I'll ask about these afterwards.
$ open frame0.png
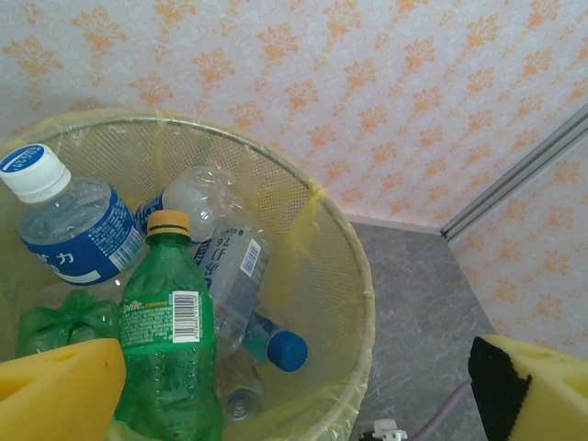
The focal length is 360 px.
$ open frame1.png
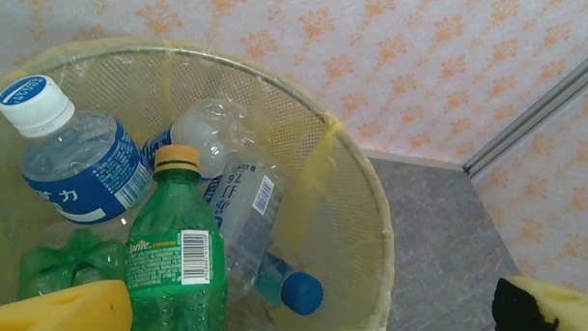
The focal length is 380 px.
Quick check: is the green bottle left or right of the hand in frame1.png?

left

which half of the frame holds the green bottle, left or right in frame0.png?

left

